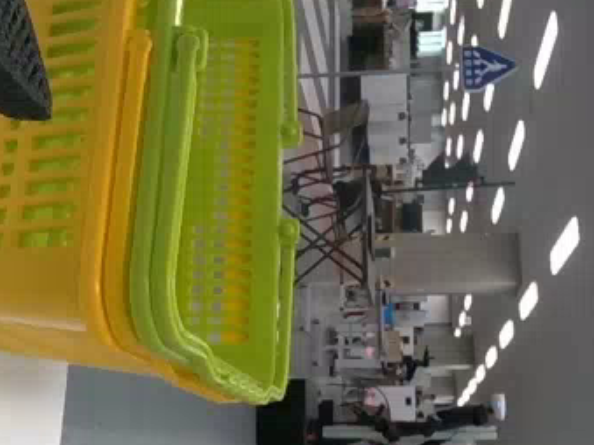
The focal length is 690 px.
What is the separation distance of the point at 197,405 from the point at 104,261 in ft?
10.164

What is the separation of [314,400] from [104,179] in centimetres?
468.5

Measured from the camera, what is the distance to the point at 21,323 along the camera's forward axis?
1.035ft

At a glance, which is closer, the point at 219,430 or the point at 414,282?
the point at 219,430

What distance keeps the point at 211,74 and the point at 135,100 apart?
11.70 inches

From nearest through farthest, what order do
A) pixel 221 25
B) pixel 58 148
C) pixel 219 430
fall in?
pixel 58 148
pixel 221 25
pixel 219 430

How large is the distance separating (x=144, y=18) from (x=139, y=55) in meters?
0.028

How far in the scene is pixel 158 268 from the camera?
275 mm

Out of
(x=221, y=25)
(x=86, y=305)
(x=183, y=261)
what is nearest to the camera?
(x=86, y=305)

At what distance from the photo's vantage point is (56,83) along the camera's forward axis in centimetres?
33.0

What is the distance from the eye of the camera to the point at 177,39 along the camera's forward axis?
12.28 inches

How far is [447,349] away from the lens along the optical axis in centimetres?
817.1

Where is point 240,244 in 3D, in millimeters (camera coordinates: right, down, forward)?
(-43, 18, 539)

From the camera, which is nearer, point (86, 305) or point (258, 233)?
point (86, 305)

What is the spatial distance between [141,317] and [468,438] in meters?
4.412

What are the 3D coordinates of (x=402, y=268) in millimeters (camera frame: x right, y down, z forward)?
(1179, 528, 7699)

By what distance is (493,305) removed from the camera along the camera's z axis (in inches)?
316.68

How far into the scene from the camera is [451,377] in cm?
818.5

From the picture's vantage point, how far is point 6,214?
1.054ft

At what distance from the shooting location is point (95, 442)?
219.4 cm

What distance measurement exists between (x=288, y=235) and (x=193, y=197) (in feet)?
0.270

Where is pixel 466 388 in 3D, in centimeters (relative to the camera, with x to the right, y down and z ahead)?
(207.0, 202.3, 820.1)

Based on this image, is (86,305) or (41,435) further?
(41,435)
